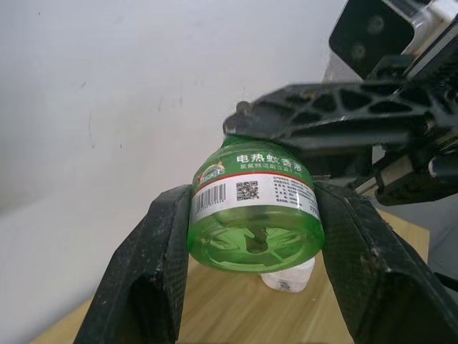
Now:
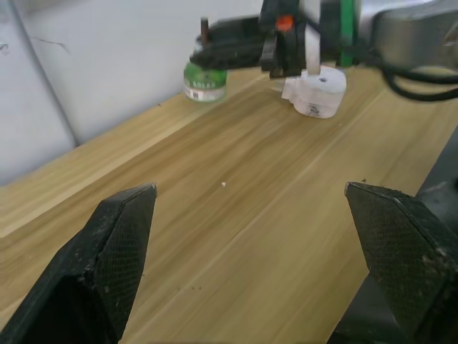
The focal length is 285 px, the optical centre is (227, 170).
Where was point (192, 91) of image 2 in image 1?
hidden
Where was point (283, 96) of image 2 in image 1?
hidden
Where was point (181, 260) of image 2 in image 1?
out of view
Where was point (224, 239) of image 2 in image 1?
out of view
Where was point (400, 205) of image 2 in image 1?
on the gripper
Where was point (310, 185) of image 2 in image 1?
out of view
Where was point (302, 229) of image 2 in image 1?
out of view
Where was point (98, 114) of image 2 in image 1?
[32, 304]
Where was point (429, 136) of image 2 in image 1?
hidden
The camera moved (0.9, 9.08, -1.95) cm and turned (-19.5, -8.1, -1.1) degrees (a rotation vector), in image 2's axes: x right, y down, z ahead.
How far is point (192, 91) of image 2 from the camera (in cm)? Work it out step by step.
Same point in image 1: hidden, so can't triangulate
Estimated depth ~ 33.1 cm
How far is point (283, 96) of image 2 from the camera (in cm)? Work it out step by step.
Same point in image 1: hidden, so can't triangulate
Estimated depth ~ 38.2 cm
